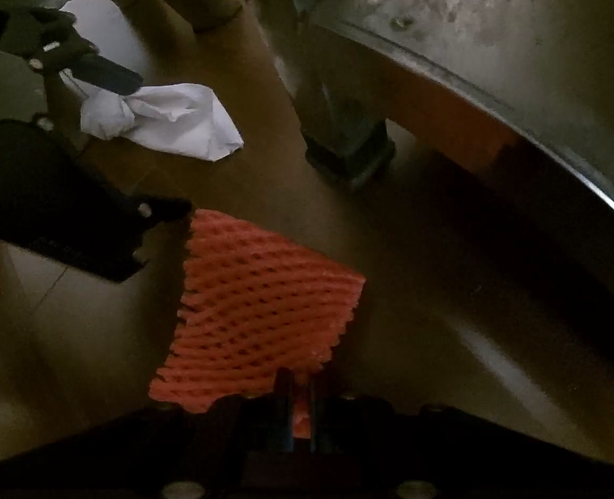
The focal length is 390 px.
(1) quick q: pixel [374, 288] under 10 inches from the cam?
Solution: yes
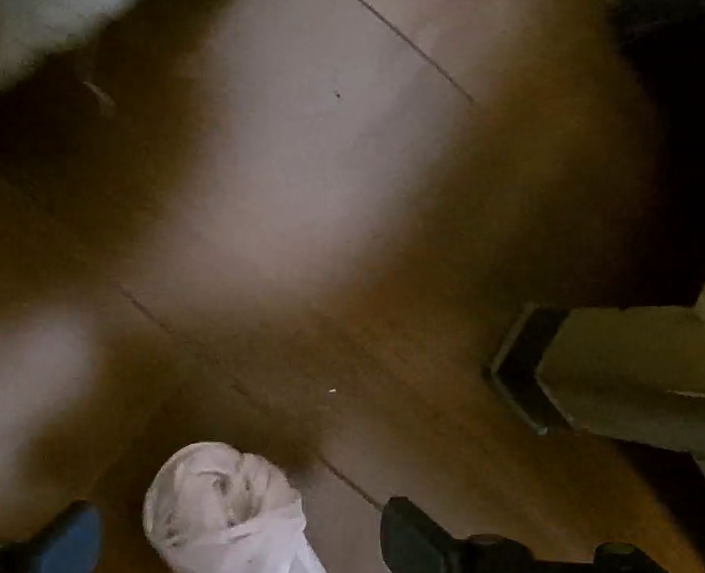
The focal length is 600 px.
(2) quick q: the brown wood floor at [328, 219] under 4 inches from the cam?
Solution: no
